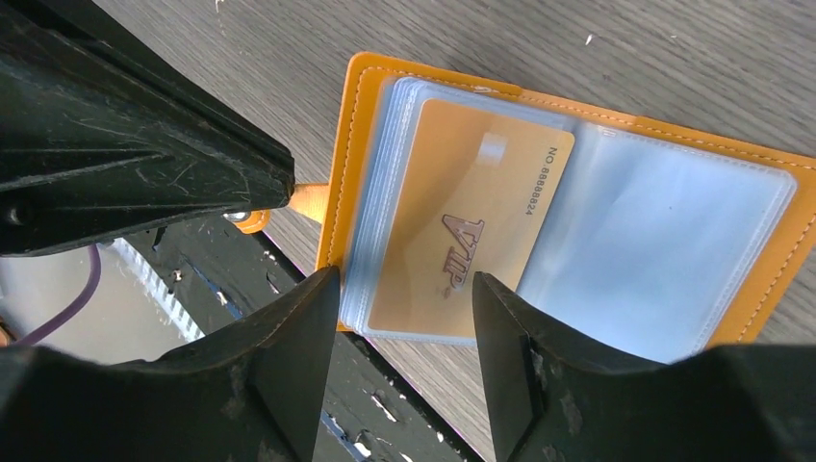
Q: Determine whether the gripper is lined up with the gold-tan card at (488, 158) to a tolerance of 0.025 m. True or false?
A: False.
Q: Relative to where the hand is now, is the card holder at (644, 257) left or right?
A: Right.
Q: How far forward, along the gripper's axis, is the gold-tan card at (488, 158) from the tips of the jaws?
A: Approximately 0.021 m.
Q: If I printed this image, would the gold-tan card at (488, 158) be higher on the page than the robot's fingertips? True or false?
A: True.
